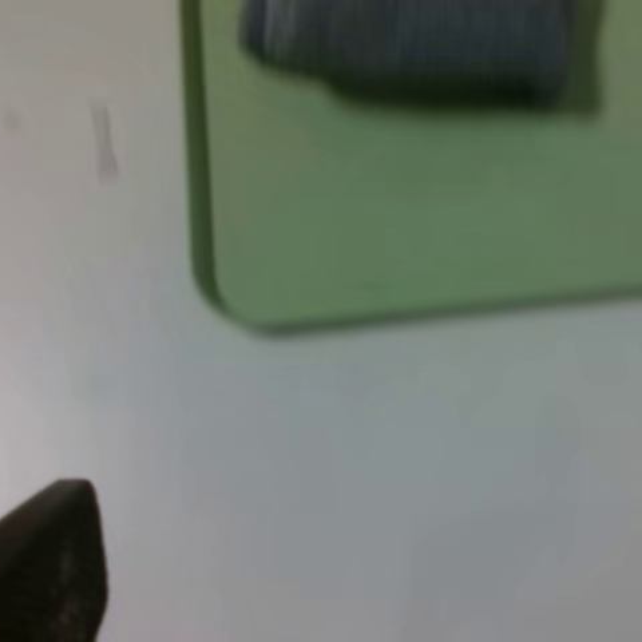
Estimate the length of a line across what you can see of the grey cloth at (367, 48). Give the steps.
True size ≈ 16.1 cm
Edge pixels: (249, 48), (571, 48)
Apparent size = 571 - 249 = 322 px
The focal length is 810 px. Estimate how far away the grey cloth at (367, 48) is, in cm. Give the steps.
Distance = focal length × true size / apparent size = 810 × 16.1 / 322 = 40.5 cm
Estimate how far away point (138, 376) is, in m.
0.390
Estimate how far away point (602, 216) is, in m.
0.407
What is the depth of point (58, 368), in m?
0.391
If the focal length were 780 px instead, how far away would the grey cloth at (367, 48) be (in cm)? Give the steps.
Distance = focal length × true size / apparent size = 780 × 16.1 / 322 = 39.0 cm
